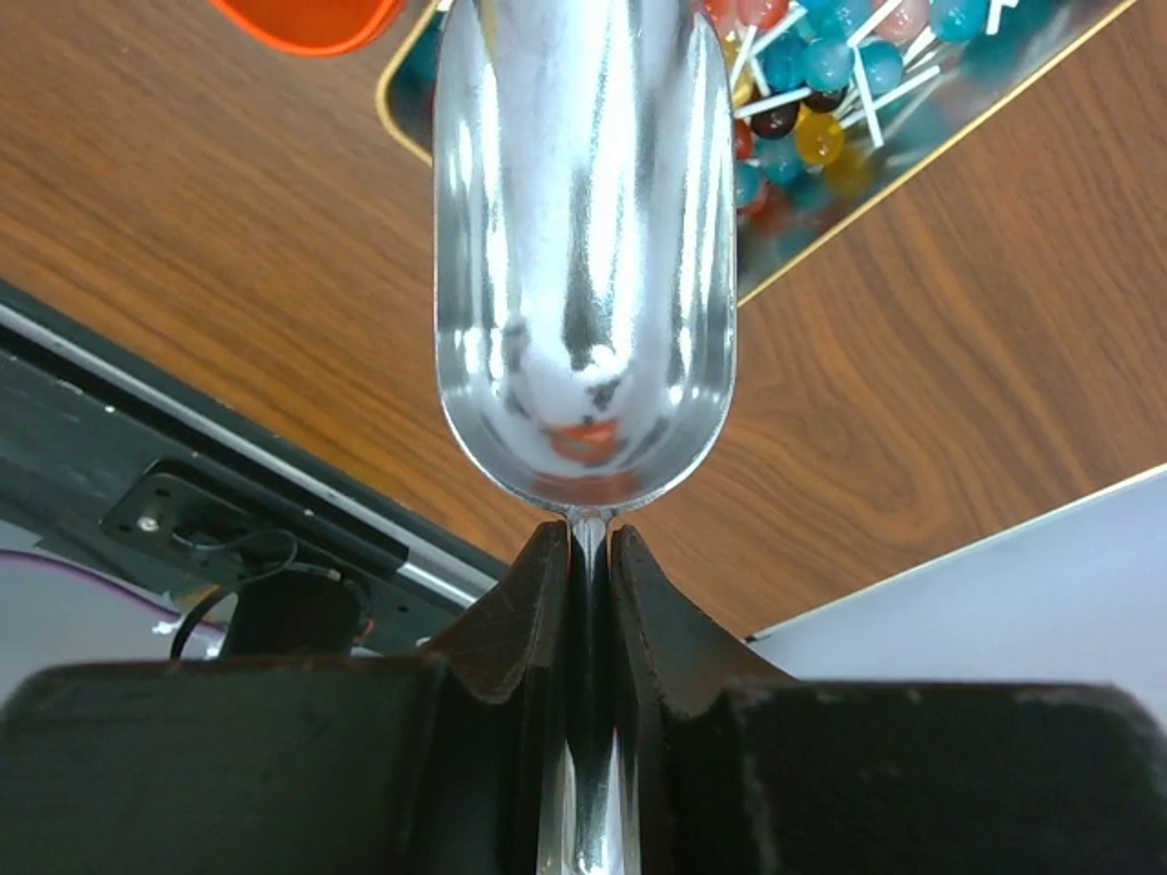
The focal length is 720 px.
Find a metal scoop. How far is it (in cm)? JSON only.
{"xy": [586, 144], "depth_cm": 11.5}
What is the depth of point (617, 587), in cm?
10.6
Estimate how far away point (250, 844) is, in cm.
3.0
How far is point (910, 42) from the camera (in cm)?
19.5
